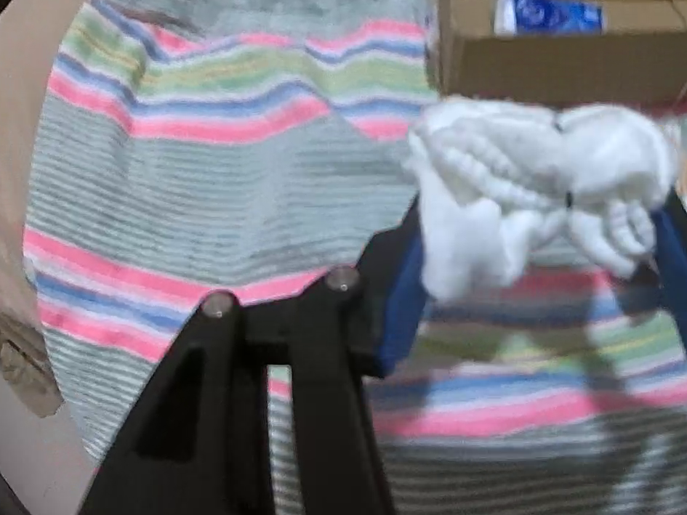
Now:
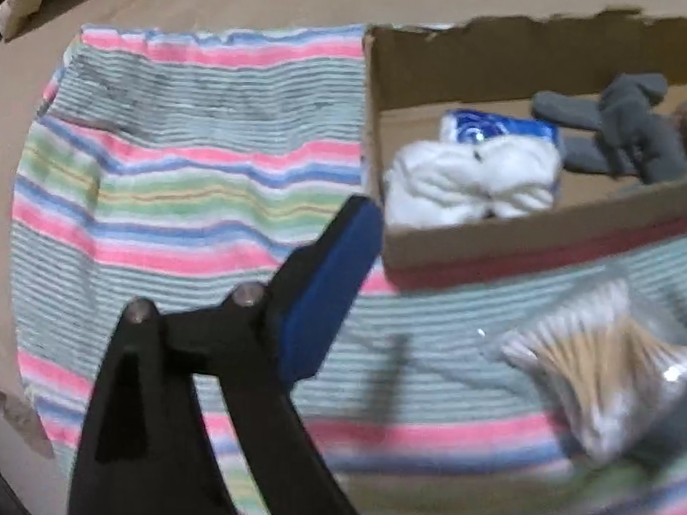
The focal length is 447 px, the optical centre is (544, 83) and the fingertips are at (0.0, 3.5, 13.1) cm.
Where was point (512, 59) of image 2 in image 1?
out of view
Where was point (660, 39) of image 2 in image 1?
out of view
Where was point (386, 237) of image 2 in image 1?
[462, 44]
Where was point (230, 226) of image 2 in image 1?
[287, 87]
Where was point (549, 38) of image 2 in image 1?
out of view
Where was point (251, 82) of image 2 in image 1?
out of view
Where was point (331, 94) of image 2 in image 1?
out of view
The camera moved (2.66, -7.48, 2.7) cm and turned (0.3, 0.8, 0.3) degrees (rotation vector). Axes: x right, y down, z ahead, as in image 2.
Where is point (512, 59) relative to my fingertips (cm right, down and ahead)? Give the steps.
In image 1: out of view, so can't triangulate
Depth by eye ≈ 28.3 cm
Right of the camera = (x − centre x) × depth / focal length = (512 − 544) × 28.3 / 447 = -2.0 cm
Down from the camera = (y − centre y) × depth / focal length = (59 − 83) × 28.3 / 447 = -1.5 cm
From the fingertips = (right, down, depth) − fingertips = (-2.0, -1.5, 28.3) − (0.0, 3.5, 13.1) = (-2.0, -5.0, 15.2) cm
Between the fingers? no
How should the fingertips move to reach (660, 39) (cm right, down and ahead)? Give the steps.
In image 1: out of view, so can't triangulate
Depth by eye ≈ 31.0 cm
Right of the camera ≈ 8.3 cm
Down from the camera ≈ -3.1 cm
From the fingertips = (right, down, depth) − fingertips = (8.3, -3.1, 31.0) − (0.0, 3.5, 13.1) = (8.3, -6.6, 17.9) cm
Between the fingers? no
